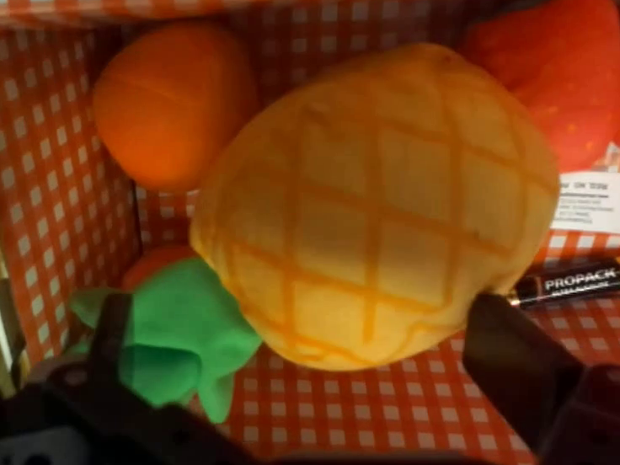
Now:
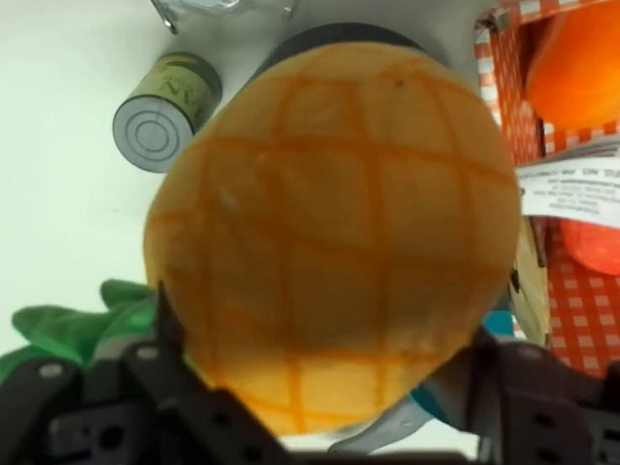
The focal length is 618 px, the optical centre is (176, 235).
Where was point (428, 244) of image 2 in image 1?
moved
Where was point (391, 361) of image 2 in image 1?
moved
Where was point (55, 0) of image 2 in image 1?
out of view
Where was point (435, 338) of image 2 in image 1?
moved
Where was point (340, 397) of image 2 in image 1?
moved
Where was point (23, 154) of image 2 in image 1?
out of view
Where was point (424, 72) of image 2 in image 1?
moved
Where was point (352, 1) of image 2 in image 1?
out of view
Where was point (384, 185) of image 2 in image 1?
moved
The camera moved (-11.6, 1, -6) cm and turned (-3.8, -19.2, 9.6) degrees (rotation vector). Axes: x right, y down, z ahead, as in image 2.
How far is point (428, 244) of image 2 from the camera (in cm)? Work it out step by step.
In image 1: it moved, so can't triangulate
Depth: about 12.2 cm
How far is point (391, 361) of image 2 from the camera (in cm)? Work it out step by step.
In image 1: it moved, so can't triangulate
Depth: about 12.8 cm
